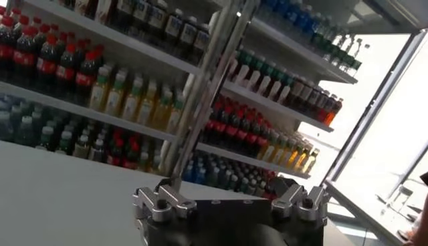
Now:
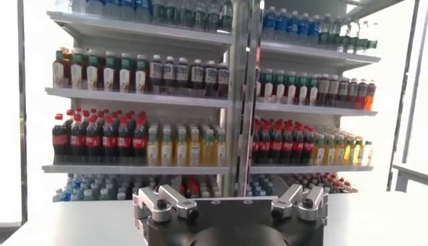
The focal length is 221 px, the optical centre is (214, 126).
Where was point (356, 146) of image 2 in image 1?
[303, 153]
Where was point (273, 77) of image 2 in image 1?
[253, 61]
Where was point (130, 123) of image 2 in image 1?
[81, 53]
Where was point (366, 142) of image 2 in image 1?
[313, 153]
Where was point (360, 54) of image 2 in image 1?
[342, 70]
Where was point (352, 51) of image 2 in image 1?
[336, 63]
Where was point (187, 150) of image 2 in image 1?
[138, 105]
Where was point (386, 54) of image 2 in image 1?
[363, 79]
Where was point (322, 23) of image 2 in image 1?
[321, 24]
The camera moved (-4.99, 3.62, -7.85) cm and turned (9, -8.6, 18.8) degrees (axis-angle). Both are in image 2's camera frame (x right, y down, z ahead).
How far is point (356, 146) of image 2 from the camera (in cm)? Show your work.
In image 1: (303, 153)
Lens distortion: small
Without the rotation = (303, 153) rotated by (-9, 8.6, -18.8) degrees = (357, 153)
Shift in y = 153 - 146 = 7 px, too small to triangulate
Depth by eye ~ 137.3 cm
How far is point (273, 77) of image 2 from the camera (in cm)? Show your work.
In image 1: (253, 61)
Lens distortion: small
Without the rotation = (253, 61) rotated by (-9, 8.6, -18.8) degrees = (268, 81)
Shift in x = 268 - 273 = -5 px, too small to triangulate
Depth by eye ~ 126.7 cm
